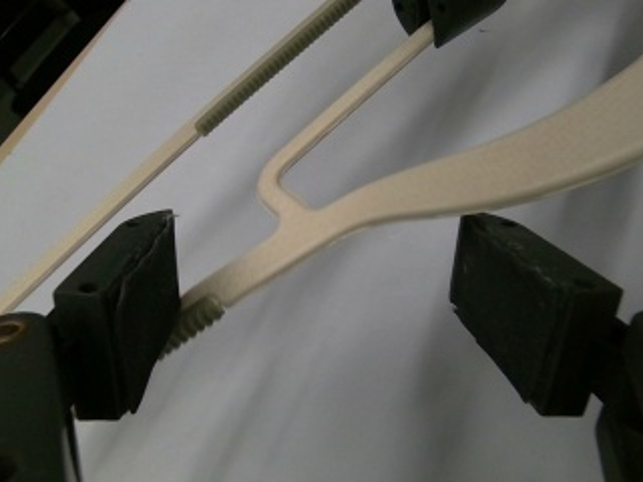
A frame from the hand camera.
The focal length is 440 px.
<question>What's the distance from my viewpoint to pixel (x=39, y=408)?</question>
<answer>5.5 cm</answer>
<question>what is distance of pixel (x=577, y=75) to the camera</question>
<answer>18.1 cm</answer>
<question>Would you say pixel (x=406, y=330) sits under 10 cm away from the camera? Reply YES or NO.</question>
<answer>NO</answer>
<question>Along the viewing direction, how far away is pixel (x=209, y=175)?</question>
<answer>23.8 cm</answer>
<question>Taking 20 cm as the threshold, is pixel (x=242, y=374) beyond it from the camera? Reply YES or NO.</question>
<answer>NO</answer>
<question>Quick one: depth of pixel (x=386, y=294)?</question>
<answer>16.1 cm</answer>
